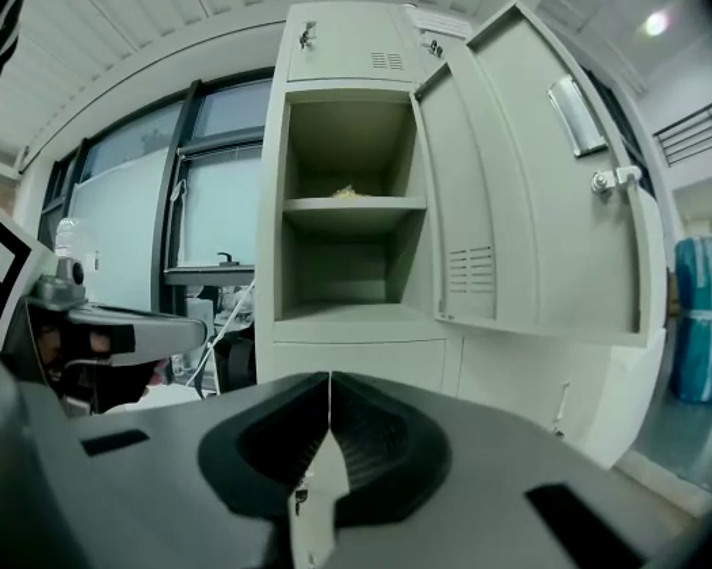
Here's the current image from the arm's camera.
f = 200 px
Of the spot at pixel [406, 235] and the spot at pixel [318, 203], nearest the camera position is the spot at pixel [318, 203].
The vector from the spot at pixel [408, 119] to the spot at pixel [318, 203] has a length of 0.30 m.
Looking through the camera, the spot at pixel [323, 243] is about 0.69 m away.
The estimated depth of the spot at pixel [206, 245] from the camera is 0.99 m.
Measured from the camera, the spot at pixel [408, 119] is 0.38 m away.
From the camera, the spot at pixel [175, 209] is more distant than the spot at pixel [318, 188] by 0.23 m.
